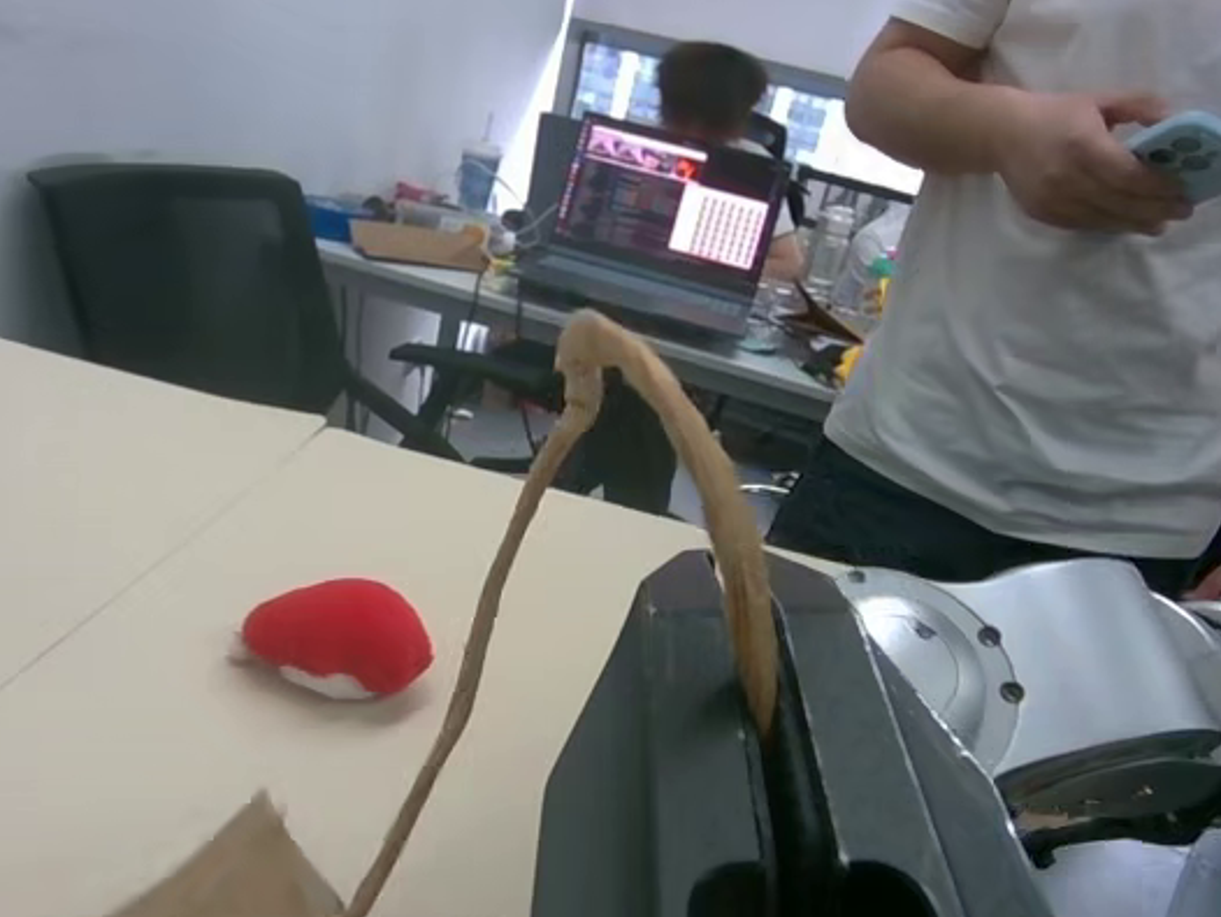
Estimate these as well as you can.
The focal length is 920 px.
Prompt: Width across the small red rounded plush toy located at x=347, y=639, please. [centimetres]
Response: The small red rounded plush toy located at x=347, y=639: about 5.5 cm.

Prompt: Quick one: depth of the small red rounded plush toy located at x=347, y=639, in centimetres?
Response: Looks like 42.6 cm.

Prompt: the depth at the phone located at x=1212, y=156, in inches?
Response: It's 23.2 in away.

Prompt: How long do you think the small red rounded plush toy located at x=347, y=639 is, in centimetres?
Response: Somewhere around 9.0 cm.

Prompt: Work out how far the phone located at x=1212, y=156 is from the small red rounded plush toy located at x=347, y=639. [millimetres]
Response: I get 617 mm.

